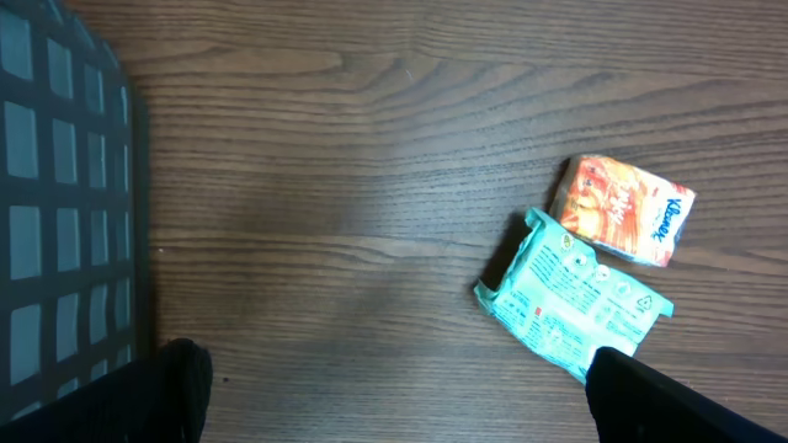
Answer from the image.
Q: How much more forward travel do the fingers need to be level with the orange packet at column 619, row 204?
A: Ignoring sideways offset, the orange packet at column 619, row 204 is ahead of the fingertips along the gripper's pointing direction by 15.8 cm.
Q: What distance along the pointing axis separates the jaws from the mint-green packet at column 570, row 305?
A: Along the tool axis, the mint-green packet at column 570, row 305 sits beyond the tool tip by 13.2 cm.
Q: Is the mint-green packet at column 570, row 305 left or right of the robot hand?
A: To reach the mint-green packet at column 570, row 305, the hand has to go right.
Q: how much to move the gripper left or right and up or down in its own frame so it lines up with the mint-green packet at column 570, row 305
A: The sideways and vertical offset from the gripper's axis to the mint-green packet at column 570, row 305 is 11.1 cm right and 8.4 cm down.
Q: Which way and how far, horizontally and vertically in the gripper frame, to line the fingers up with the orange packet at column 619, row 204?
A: The sideways and vertical offset from the gripper's axis to the orange packet at column 619, row 204 is 14.1 cm right and 2.7 cm down.
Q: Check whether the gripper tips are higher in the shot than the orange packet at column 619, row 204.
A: No.
